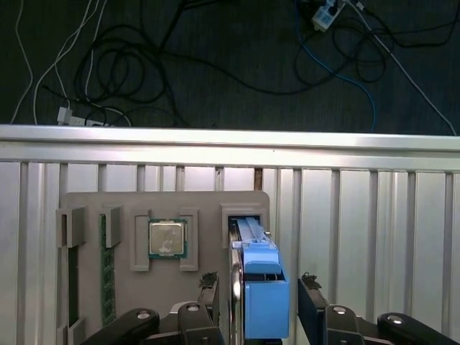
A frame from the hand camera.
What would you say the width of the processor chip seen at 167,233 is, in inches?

1.3 inches.

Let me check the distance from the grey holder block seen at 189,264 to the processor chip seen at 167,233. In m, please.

0.037 meters.

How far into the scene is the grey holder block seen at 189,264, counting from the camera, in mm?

271 millimeters.

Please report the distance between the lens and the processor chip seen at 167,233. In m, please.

0.268 meters.

